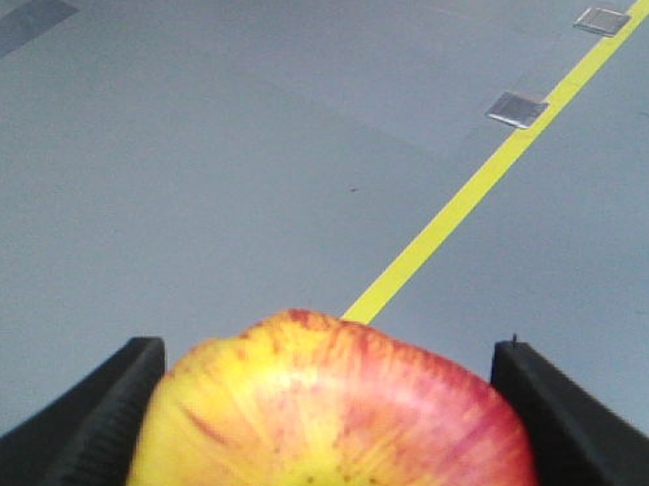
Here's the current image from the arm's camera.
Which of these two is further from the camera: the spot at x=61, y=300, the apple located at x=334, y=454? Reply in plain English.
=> The more distant is the spot at x=61, y=300.
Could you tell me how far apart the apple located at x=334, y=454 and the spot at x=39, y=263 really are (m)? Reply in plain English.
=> About 1.59 m, straight-line.
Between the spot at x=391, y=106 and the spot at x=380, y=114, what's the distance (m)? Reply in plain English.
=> Roughly 0.04 m in a straight line.
